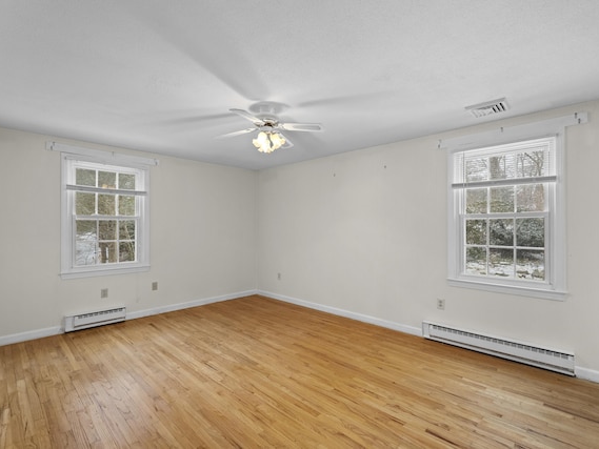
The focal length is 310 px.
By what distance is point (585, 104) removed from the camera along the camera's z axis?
8.90ft

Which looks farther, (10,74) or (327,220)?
(327,220)

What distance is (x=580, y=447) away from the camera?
1.83 meters

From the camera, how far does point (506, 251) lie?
3.24m

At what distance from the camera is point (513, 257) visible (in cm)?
319

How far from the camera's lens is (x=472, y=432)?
199 centimetres

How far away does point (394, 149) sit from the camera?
4103mm

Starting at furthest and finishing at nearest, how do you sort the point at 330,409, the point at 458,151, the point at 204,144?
1. the point at 204,144
2. the point at 458,151
3. the point at 330,409

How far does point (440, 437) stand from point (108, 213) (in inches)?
184

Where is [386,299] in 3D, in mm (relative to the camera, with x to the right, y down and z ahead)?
(1197, 1018, 4165)

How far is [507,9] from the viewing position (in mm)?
1571

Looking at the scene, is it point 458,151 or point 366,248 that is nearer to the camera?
point 458,151

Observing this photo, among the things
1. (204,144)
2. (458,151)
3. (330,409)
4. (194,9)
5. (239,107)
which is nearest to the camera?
(194,9)

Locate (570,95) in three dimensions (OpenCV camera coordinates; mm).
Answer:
(2326, -1111, 2567)

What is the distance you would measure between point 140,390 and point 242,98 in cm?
261

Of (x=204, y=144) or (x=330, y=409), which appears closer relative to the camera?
(x=330, y=409)

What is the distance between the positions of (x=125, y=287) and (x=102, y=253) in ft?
1.90

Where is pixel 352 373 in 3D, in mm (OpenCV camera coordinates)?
(492, 1382, 2839)

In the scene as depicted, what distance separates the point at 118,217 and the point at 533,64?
5.01 metres

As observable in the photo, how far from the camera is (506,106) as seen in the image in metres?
2.82

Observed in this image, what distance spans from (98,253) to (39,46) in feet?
10.2

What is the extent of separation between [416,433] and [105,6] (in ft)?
10.1

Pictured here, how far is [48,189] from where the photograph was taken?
3974mm
